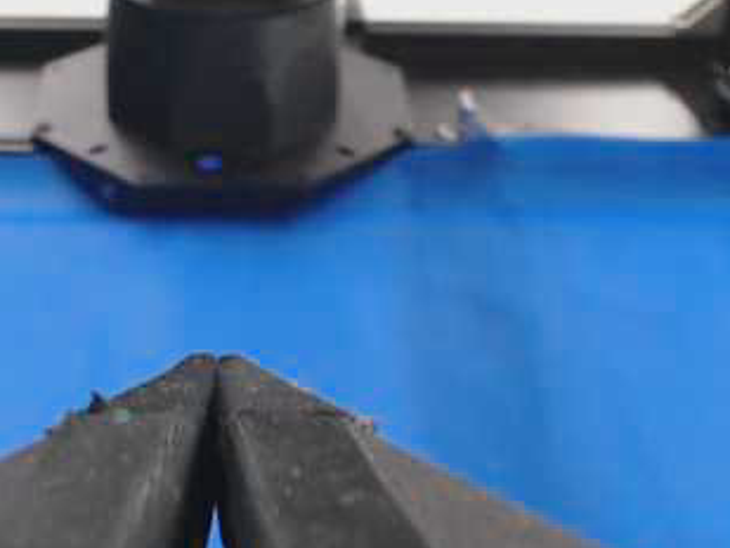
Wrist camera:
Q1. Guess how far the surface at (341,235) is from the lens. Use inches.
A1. 29.7 in.

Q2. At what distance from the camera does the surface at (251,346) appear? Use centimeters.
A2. 66.7 cm.

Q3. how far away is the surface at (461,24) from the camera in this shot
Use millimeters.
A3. 967 mm.

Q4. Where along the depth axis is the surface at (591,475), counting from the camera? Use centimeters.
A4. 14.1 cm.

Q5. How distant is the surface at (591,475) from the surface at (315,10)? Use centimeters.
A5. 64.8 cm.

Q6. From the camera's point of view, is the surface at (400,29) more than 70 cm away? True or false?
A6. True.

